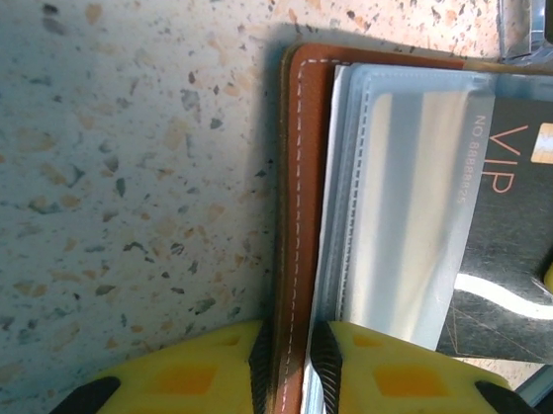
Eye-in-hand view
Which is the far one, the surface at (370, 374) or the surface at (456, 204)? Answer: The surface at (456, 204), I'd say.
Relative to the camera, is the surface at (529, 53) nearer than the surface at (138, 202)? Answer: no
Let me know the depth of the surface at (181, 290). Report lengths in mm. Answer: Roughly 77 millimeters from the viewpoint.
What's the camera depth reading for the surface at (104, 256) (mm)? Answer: It's about 66 millimeters away.
